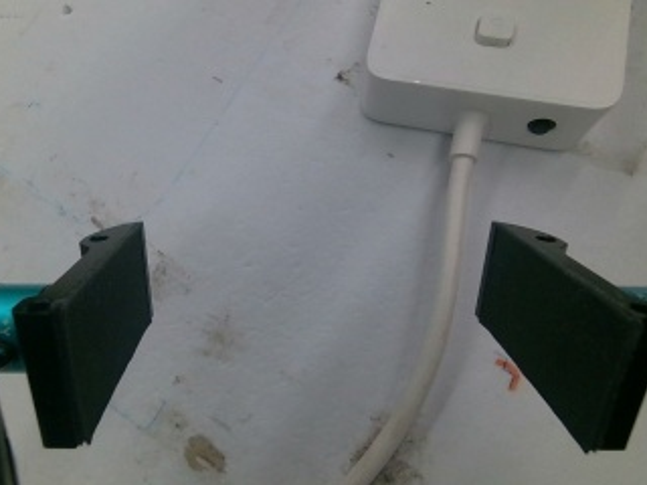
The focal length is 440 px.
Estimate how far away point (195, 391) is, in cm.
16.8
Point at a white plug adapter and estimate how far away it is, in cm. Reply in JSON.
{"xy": [516, 59], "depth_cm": 15.4}
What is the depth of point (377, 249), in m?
0.17
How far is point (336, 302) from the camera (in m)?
0.17
